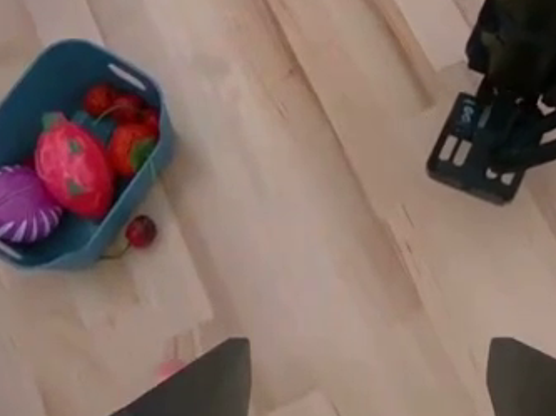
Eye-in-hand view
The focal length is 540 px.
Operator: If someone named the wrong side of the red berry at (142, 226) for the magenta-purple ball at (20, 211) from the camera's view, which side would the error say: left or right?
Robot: right
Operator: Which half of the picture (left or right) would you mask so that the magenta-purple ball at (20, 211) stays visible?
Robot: right
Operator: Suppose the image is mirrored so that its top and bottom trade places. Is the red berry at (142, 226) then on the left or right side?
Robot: left
